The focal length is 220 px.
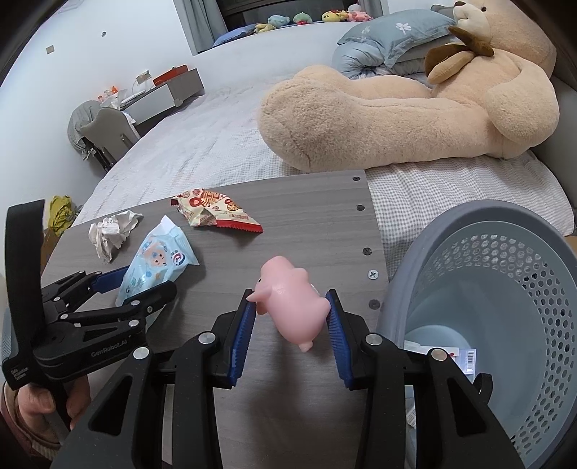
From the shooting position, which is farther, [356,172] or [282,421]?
[356,172]

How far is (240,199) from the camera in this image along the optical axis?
247 mm

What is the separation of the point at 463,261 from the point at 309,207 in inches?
7.09

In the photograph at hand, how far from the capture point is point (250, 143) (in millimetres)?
555

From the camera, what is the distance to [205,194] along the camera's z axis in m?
0.237

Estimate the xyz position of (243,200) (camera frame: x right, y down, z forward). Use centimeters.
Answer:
(-5.1, -5.2, 24.4)

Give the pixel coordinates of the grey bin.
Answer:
(504,306)

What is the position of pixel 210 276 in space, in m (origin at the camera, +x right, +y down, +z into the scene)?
(-0.071, 0.027, 0.190)

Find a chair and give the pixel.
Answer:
(104, 133)

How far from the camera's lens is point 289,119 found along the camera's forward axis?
0.932ft

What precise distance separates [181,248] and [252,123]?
0.638 m

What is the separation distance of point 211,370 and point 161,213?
27.6 centimetres

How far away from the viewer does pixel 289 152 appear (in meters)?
0.328

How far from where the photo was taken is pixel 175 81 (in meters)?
1.023

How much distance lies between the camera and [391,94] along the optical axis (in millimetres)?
461

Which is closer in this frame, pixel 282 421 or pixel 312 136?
pixel 282 421

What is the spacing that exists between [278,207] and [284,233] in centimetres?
3.7

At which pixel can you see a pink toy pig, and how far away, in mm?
(292, 303), 102 mm

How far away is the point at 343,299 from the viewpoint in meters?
0.153
